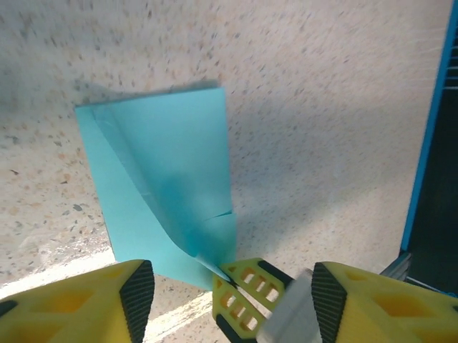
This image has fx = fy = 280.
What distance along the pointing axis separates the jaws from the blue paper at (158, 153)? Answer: Along the tool axis, the blue paper at (158, 153) sits beyond the tool tip by 3.7 in.
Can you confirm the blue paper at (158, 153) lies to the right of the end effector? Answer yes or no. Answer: no
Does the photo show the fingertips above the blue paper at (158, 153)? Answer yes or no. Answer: No.
